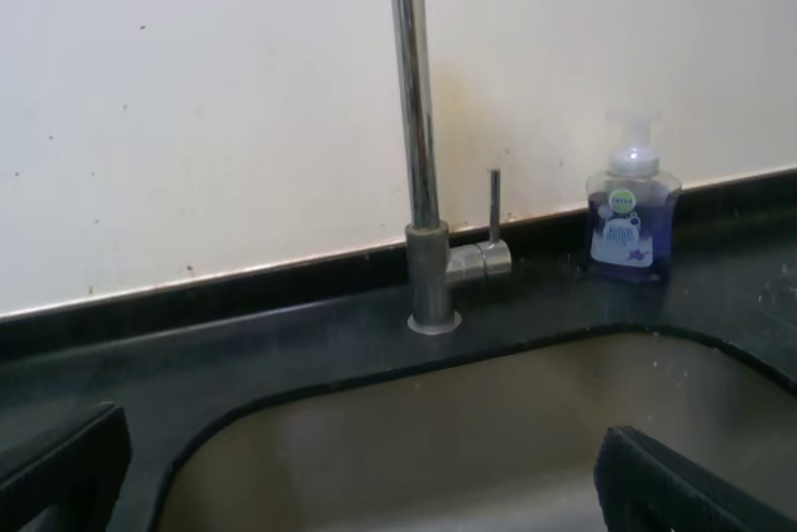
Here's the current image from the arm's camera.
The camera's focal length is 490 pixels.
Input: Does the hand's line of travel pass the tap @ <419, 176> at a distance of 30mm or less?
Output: No.
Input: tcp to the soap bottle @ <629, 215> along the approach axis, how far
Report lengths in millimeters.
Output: Approx. 364mm.
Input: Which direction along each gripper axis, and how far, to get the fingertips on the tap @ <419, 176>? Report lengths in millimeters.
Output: 41mm to the right, 44mm down, 318mm forward.
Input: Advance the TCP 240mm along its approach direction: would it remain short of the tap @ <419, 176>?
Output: Yes.
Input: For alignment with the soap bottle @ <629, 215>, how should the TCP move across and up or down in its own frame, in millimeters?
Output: 247mm to the right, 94mm down.
